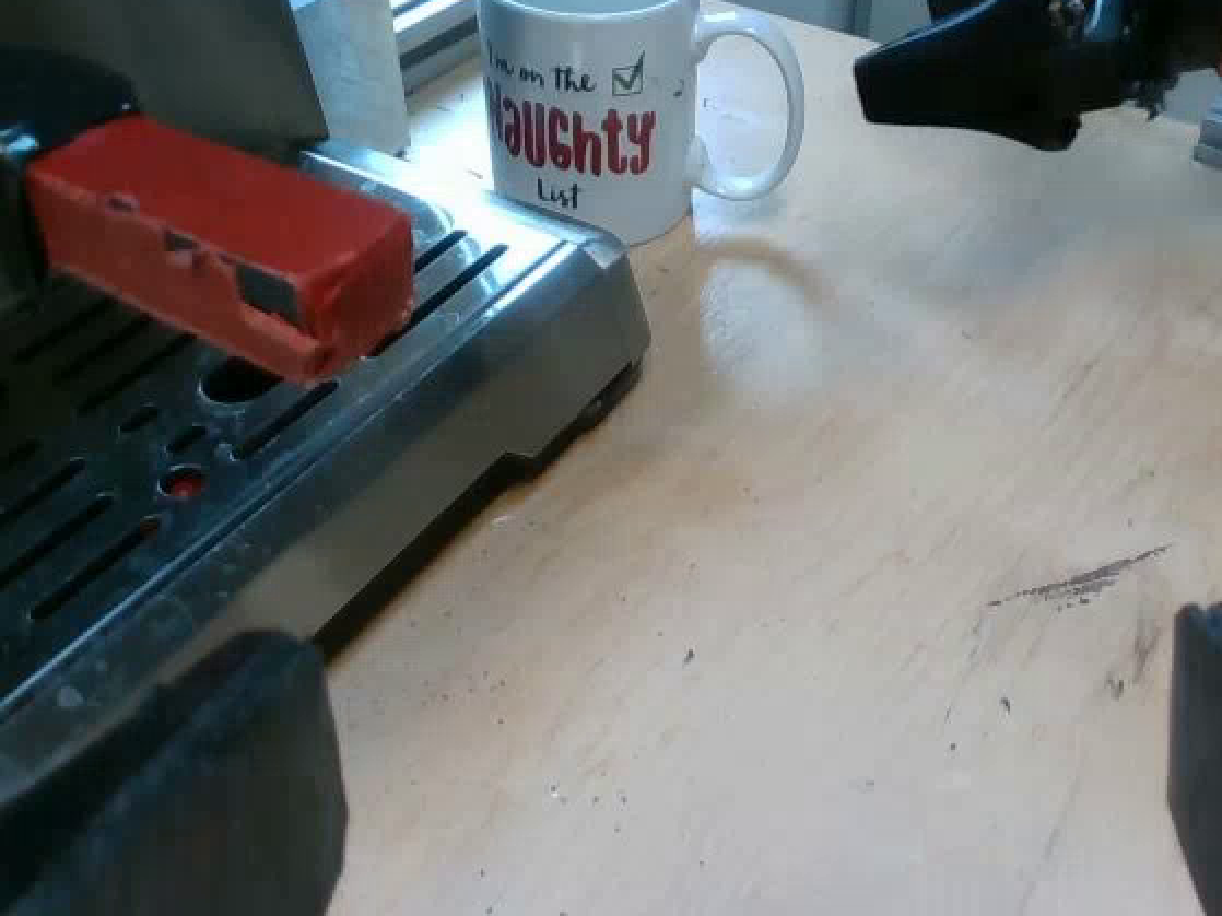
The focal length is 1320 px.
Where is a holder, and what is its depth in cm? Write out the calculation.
Location: (219, 239)
Edges: (27, 174), (407, 319)
Size in pixels = √((407 - 27)² + (319 - 174)²) = 407 px
True size ≈ 5.0 cm
Distance from the camera = focal length × true size / size in pixels = 1320 × 5.0 / 407 = 16.2 cm
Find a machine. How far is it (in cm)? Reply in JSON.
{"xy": [471, 381], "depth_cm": 37.0}
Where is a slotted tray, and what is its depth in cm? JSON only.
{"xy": [132, 501], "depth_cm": 32.2}
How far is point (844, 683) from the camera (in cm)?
35.5
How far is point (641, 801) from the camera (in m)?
0.325
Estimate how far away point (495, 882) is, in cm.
30.7
